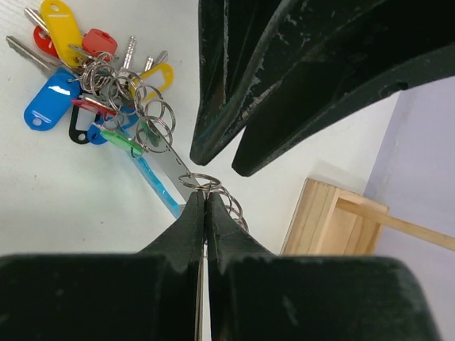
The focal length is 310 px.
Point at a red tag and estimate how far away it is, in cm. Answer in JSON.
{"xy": [44, 43], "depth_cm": 21.6}
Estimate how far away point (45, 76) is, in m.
0.224
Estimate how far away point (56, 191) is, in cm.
24.8
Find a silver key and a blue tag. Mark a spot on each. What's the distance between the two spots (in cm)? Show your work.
Silver key: at (47, 67), depth ≈ 22.3 cm
Blue tag: at (49, 105), depth ≈ 21.9 cm
Offset across the image ≈ 2.9 cm
Depth offset = 22.3 - 21.9 = 0.4 cm
Total distance = √(offset across the image² + depth offset²) = √(2.9² + 0.4²) = 2.9 cm
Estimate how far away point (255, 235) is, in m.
0.429
